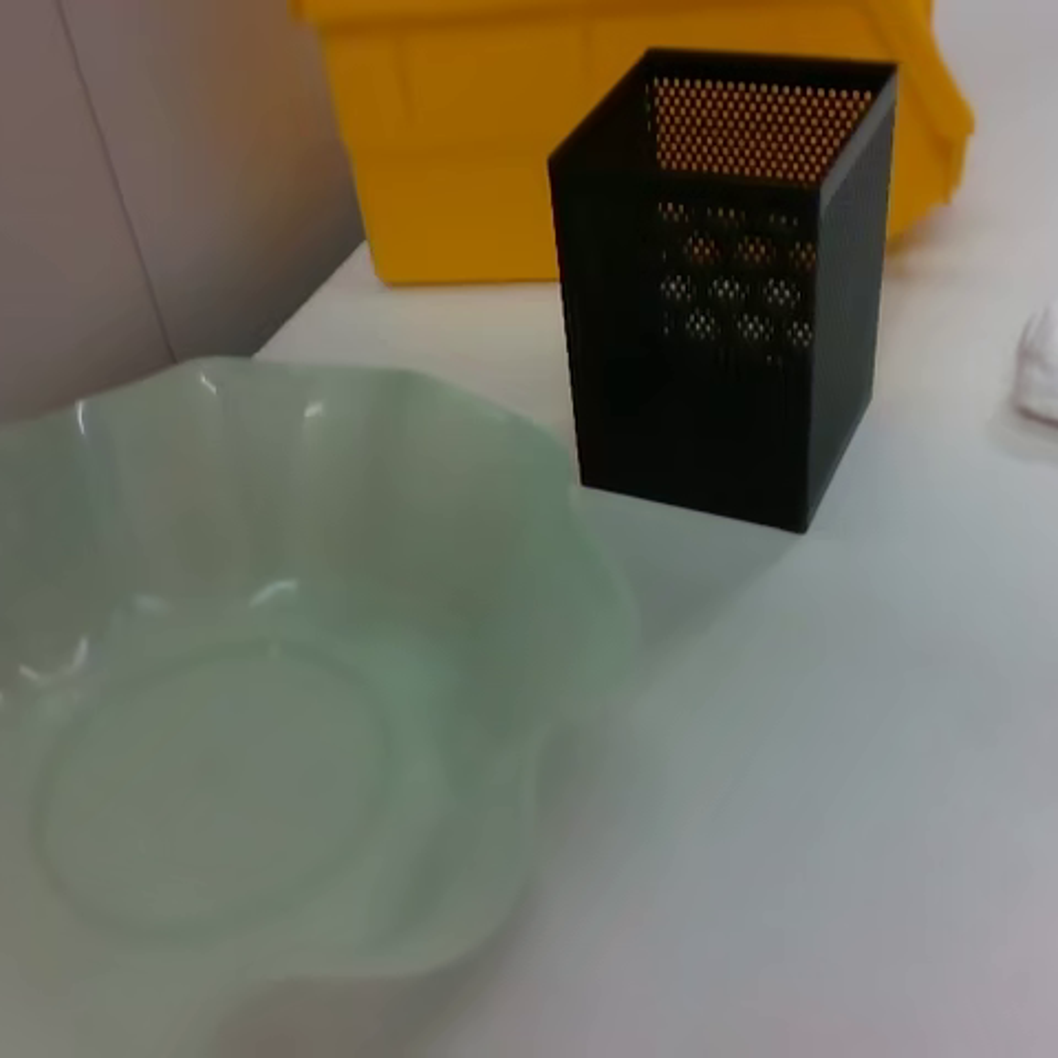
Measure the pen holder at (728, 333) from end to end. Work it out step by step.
Actual size ≈ 12.9 cm
Opposite edges: (695, 510), (728, 52)
Size in pixels = √((728 - 695)² + (510 - 52)²) = 459 px
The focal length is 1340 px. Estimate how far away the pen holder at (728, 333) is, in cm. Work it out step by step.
Distance from the camera = focal length × actual size / size in pixels = 1340 × 12.9 / 459 = 37.7 cm
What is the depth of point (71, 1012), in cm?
29.5
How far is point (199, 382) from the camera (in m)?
0.376
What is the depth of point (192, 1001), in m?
0.288
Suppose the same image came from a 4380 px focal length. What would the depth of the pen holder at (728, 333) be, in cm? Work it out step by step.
Distance from the camera = focal length × actual size / size in pixels = 4380 × 12.9 / 459 = 123.1 cm
